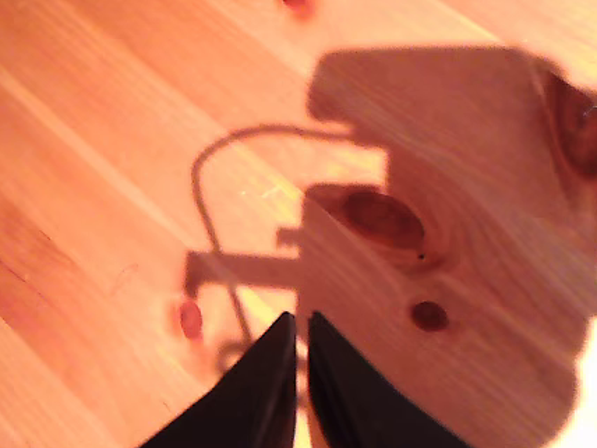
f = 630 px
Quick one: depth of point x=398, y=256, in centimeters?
25.6 centimeters

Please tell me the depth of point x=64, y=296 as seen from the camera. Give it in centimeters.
30.5 centimeters

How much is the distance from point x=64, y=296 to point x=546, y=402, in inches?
8.5 inches

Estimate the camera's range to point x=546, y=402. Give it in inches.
9.4 inches

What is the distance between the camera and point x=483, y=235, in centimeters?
24.6 centimeters

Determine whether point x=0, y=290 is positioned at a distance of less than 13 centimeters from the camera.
no

